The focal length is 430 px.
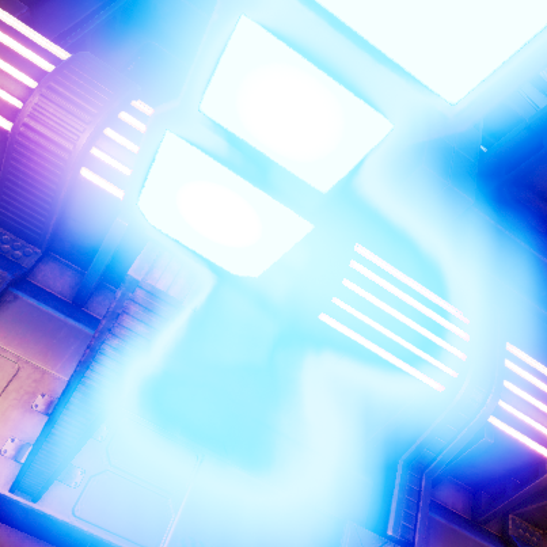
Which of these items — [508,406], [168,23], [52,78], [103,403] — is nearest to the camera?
[103,403]

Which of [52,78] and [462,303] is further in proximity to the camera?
[462,303]

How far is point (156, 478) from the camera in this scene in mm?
2877

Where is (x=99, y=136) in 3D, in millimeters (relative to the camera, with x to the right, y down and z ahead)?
(-1090, -865, 2662)

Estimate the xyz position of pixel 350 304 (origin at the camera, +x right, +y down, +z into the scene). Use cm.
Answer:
(55, 21, 311)

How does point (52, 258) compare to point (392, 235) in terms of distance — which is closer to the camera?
point (52, 258)

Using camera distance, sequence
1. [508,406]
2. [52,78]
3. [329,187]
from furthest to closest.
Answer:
1. [508,406]
2. [52,78]
3. [329,187]

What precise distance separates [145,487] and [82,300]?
1.30 m

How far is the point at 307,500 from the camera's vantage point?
3252 millimetres

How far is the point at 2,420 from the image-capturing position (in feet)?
8.58

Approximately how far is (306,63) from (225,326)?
3066 millimetres

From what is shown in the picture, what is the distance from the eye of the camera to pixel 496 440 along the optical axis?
3660 millimetres

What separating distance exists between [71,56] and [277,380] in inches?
110

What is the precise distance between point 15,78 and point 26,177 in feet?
1.95

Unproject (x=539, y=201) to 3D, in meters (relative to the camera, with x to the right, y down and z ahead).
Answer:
(3.67, -1.01, 5.94)

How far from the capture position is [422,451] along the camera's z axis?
11.1 ft

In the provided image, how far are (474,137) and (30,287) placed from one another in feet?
19.4

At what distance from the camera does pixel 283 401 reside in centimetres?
363

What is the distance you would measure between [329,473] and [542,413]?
175 cm

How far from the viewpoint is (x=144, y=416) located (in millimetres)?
2959

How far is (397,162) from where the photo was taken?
547cm

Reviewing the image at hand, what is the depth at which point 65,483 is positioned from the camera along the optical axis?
8.67 feet

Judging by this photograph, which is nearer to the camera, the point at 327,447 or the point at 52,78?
the point at 52,78
